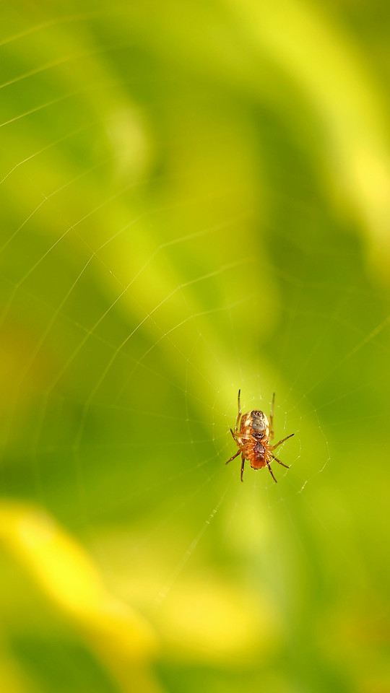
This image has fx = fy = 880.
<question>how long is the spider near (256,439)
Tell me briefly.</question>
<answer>1.3 centimeters end to end.</answer>
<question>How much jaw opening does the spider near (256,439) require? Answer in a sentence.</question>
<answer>It's about 0.8 centimeters across.</answer>
